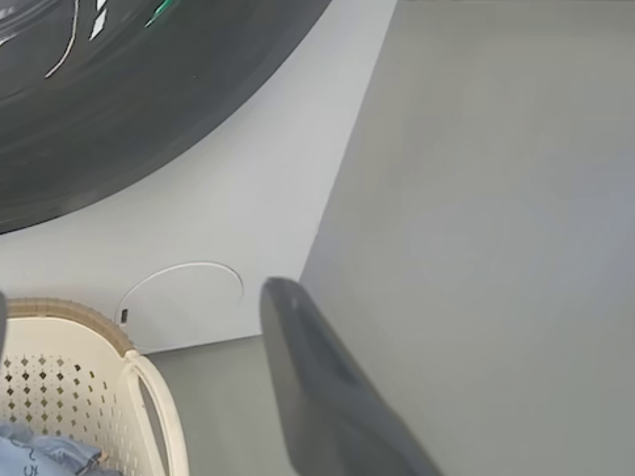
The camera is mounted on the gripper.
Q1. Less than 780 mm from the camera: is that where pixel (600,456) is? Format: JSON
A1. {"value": true}

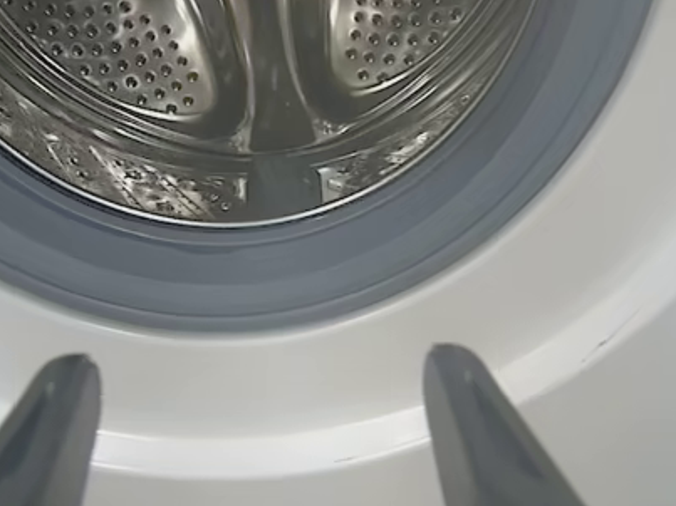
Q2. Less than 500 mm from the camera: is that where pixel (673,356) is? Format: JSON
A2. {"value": true}

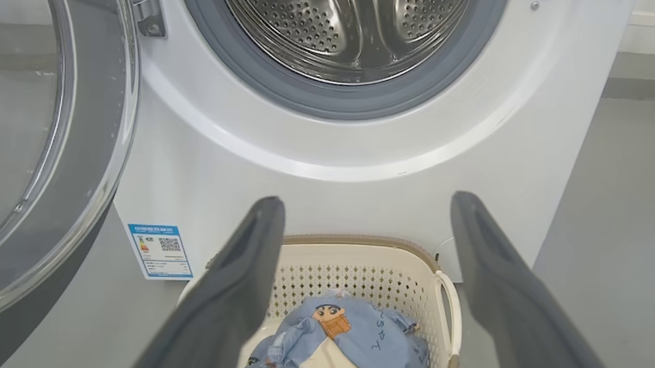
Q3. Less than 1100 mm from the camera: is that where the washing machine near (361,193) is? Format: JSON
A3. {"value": true}

